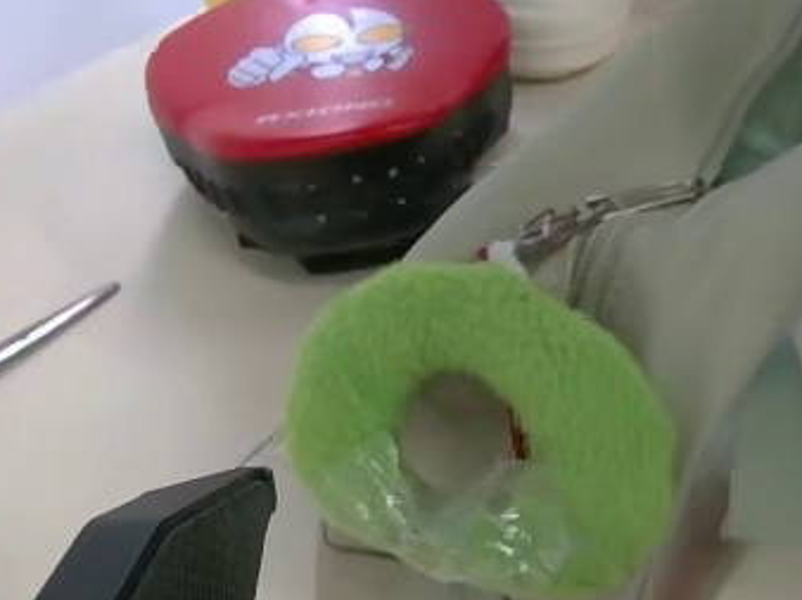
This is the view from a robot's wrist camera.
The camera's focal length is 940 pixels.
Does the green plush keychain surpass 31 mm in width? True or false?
True.
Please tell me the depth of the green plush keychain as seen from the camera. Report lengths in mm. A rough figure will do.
170 mm.
